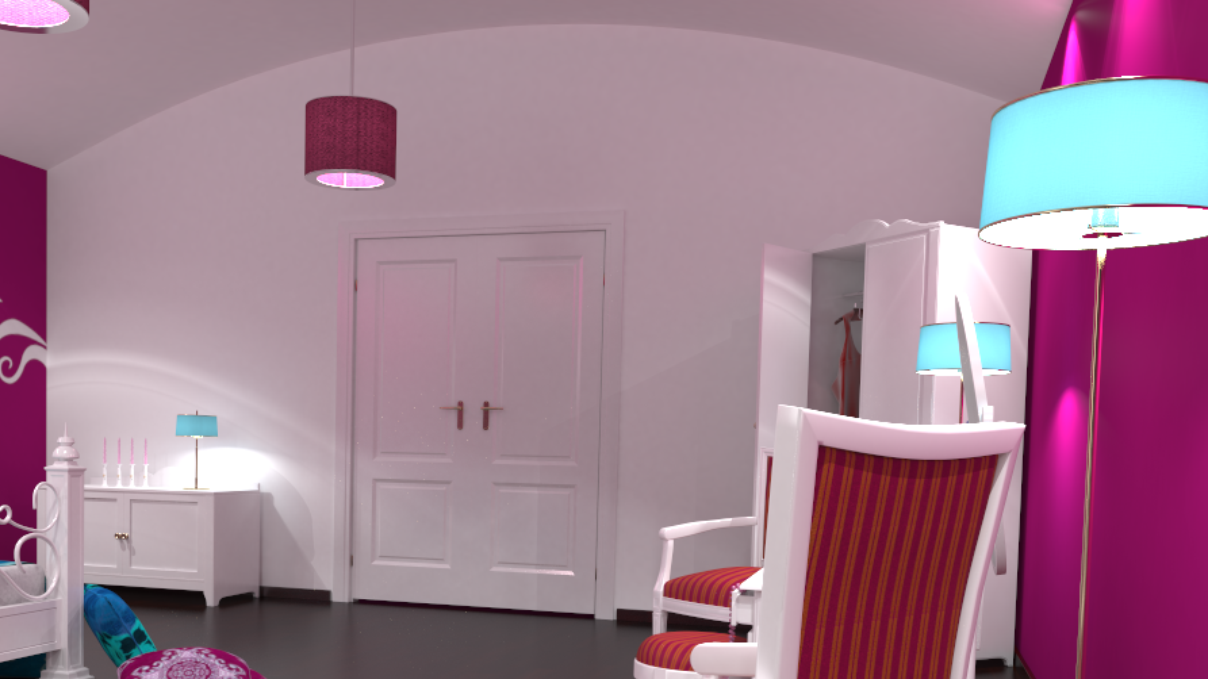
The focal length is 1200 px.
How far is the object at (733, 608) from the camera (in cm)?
275.3
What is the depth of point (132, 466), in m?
6.820
